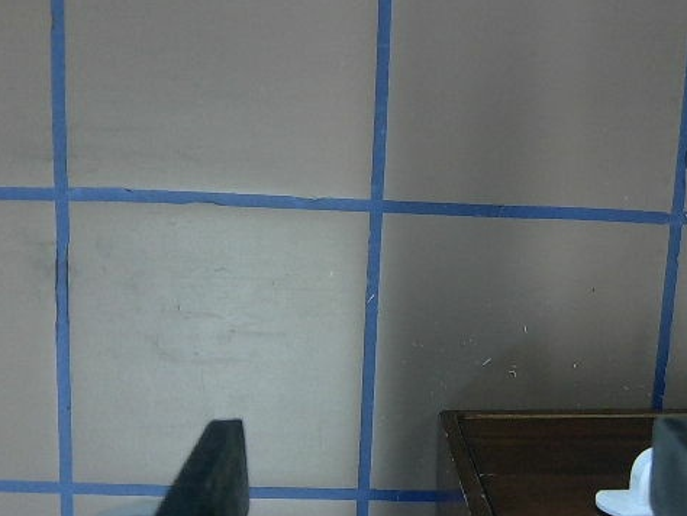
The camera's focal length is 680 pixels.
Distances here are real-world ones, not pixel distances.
Checking: how far is the spot at column 97, row 218 from the spot at column 434, row 350?
Answer: Best guess: 28.0 centimeters.
How far does the spot at column 239, row 286 lie from the point of view of this shot?
Answer: Its depth is about 53.9 centimeters.
Tell me the distance from the viewpoint to the spot at column 421, row 126.
Answer: Roughly 52.0 centimeters from the viewpoint.
how far away is the spot at column 71, row 451 from the camera in this shot
Answer: 56.0 centimeters.
What depth would a depth sensor at the camera report for the spot at column 16, row 141?
Answer: 53.2 centimeters, roughly.
The spot at column 157, row 258 — depth?
Answer: The camera is 53.9 centimeters from the spot at column 157, row 258.
Can you estimate how far the spot at column 239, row 286 is from the spot at column 71, row 451?
Answer: About 19.1 centimeters, straight-line.
